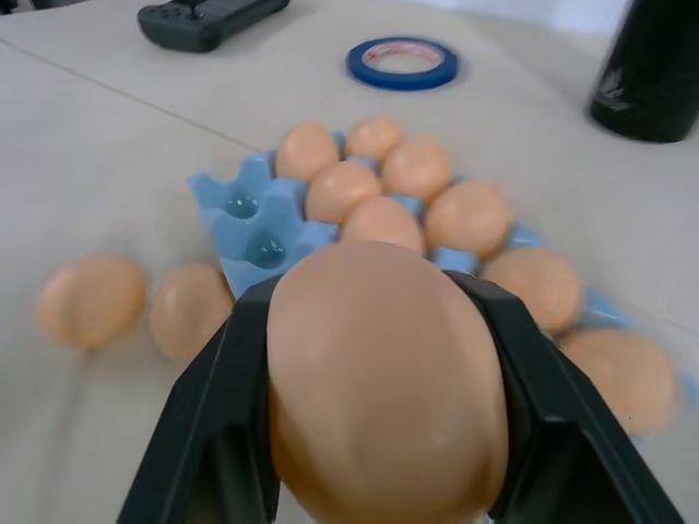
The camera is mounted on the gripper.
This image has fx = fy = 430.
### I'd like to know which is nearer the camera: the spot at [377, 209] or the spot at [567, 299].
The spot at [567, 299].

### Of the spot at [470, 306] and the spot at [643, 362], which has the smaller depth?
The spot at [470, 306].

### Which is closer: the spot at [418, 31], the spot at [368, 270]?
The spot at [368, 270].

### Checking: how far is the spot at [463, 47] from my camera right now? Answer in centimetres.
Approx. 49.5 cm.

